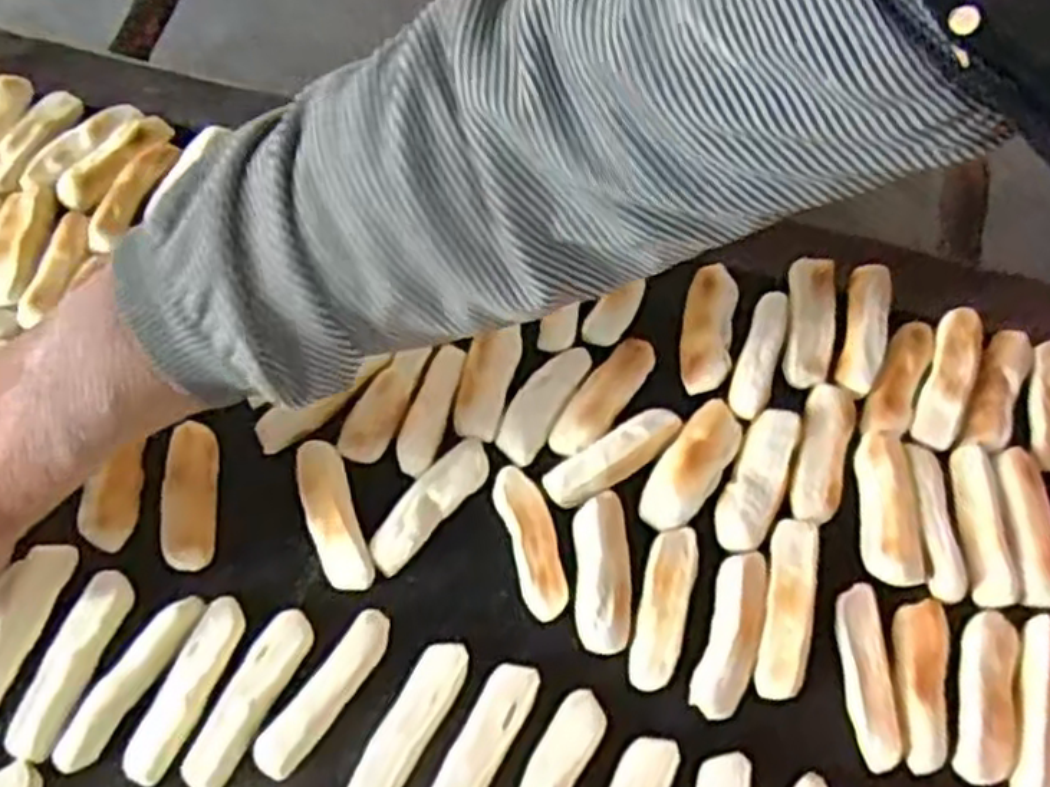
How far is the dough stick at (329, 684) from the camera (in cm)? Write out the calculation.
Edges: (388, 619), (261, 773)
Actual span ≈ 7.7 cm
Span in the image = sqrt((388 - 261)^2 + (773 - 619)^2) = 200 px
Focal length ≈ 960 px
Distance = focal length * actual span / span in the image = 960 * 7.7 / 200 = 37.0 cm
